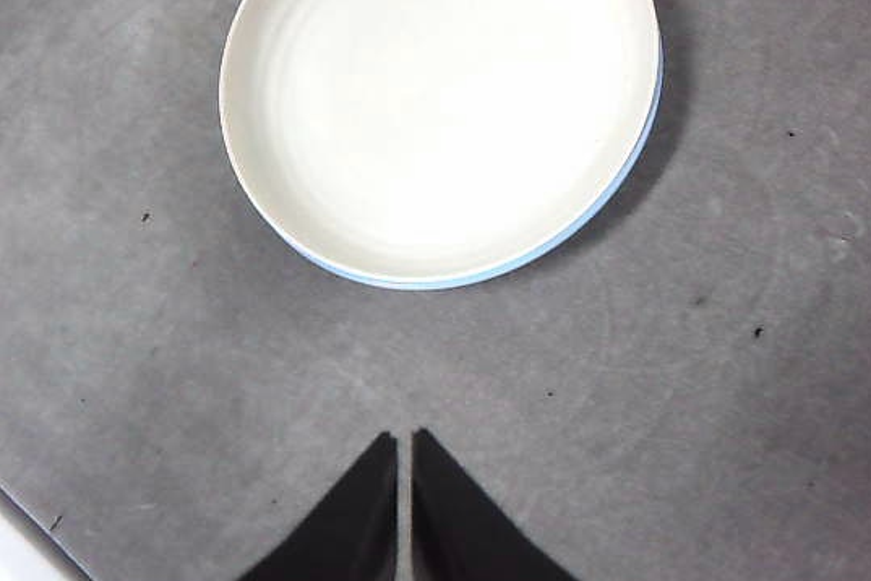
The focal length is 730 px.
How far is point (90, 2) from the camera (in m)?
0.451
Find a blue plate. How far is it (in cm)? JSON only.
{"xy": [583, 218], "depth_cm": 29.9}
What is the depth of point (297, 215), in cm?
34.7
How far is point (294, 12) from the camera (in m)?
0.387
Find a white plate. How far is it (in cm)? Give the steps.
Pixel: (437, 78)
Edges: (219, 91), (659, 91)
Span in the image = 659 − 219 = 440 px
Physical span ≈ 20.7 cm
Depth = focal length × physical span ÷ span in the image = 730 × 20.7 ÷ 440 = 34.3 cm
